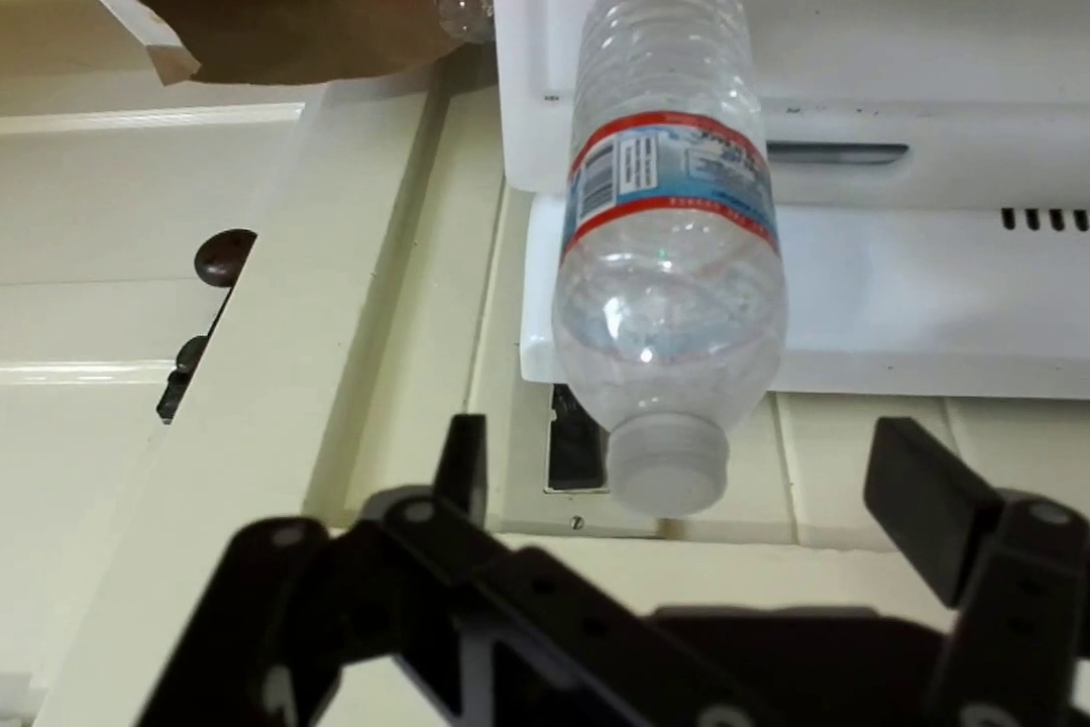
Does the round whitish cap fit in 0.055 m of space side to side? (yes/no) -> Yes
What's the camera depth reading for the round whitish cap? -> Around 0.171 m
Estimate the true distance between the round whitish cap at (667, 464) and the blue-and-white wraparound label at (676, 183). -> Around 0.071 m
